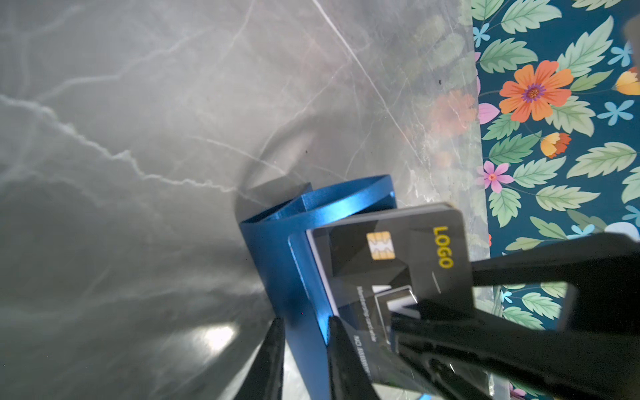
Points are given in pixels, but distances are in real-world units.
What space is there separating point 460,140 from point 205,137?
0.32 metres

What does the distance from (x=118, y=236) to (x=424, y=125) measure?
9.32 inches

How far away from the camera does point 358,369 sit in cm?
6.7

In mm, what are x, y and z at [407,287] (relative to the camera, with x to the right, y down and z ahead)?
(36, 30, 82)

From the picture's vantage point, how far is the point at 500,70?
0.40 m

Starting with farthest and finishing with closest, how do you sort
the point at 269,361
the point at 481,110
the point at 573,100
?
the point at 481,110, the point at 573,100, the point at 269,361

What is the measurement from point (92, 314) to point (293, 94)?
104mm

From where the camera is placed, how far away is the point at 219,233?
8.4cm

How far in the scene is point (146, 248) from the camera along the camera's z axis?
69mm

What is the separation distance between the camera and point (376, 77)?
15.8cm

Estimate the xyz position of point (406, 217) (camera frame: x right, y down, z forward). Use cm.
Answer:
(3.3, 0.5, 7.6)

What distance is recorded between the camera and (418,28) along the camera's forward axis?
0.21 metres

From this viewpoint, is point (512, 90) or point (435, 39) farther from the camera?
point (512, 90)

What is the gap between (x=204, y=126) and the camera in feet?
0.27

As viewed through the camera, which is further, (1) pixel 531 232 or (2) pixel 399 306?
(1) pixel 531 232

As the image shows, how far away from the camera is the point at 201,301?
7.9cm

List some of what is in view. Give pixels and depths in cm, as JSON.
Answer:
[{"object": "credit cards", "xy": [416, 242], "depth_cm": 7.7}]
